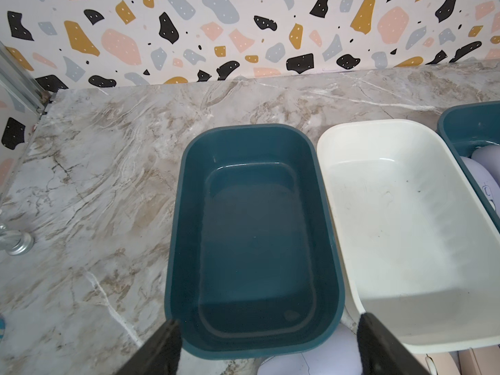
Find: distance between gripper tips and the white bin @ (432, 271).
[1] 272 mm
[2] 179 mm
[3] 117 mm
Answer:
[1] 272 mm
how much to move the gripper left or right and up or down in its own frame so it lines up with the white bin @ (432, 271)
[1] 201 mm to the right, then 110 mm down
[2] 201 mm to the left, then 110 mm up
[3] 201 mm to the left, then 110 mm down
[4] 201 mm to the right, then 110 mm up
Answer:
[1] 201 mm to the right, then 110 mm down
